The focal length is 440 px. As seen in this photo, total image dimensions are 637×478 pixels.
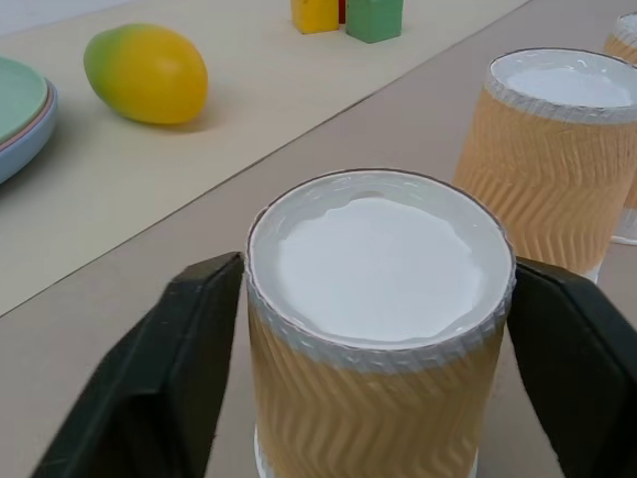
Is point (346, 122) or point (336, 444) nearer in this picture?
point (336, 444)

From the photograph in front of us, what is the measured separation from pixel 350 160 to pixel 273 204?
172 millimetres

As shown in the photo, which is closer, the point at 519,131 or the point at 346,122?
the point at 519,131

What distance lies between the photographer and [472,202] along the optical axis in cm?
9.9

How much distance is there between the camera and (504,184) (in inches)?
5.74

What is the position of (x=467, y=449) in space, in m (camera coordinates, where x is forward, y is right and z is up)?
(0.096, 0.033, -0.048)

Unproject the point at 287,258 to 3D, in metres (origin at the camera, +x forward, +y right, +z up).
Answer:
(0.091, -0.006, -0.004)

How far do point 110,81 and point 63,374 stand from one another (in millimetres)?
201

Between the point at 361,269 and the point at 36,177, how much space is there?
25.5cm

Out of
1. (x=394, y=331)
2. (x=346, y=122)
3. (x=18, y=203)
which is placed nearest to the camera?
(x=394, y=331)

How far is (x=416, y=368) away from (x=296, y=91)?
11.96 inches

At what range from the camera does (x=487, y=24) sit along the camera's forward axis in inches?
17.75

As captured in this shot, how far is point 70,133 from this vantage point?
30.5 cm

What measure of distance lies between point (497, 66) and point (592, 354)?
0.384ft

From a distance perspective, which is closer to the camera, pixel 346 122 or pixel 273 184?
pixel 273 184

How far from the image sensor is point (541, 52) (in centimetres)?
15.6

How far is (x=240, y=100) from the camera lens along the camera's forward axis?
334 millimetres

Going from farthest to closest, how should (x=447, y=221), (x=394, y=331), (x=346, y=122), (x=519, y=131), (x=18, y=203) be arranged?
(x=346, y=122) → (x=18, y=203) → (x=519, y=131) → (x=447, y=221) → (x=394, y=331)

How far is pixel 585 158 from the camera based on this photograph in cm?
13.1

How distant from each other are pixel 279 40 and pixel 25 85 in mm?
229

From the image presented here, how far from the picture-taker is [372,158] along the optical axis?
265 mm

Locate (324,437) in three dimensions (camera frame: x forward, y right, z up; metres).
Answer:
(0.086, 0.001, -0.040)

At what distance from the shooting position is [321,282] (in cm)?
8.5
